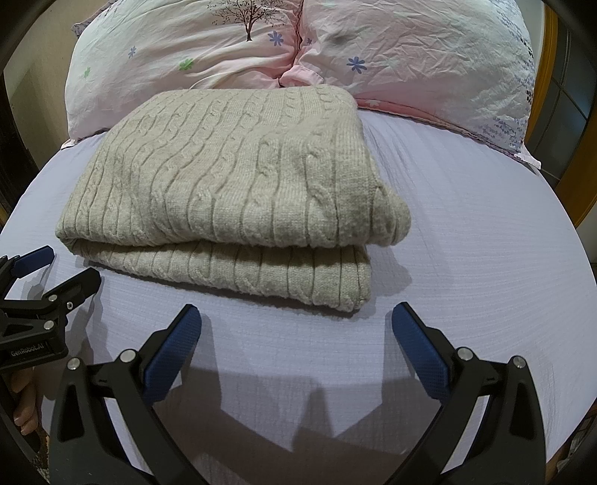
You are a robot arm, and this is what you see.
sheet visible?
yes
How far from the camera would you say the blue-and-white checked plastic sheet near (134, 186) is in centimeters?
I can't find the blue-and-white checked plastic sheet in this picture.
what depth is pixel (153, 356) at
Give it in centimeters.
Approximately 6.3 centimeters.
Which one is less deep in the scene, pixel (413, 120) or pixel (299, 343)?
Pixel (299, 343), it seems.
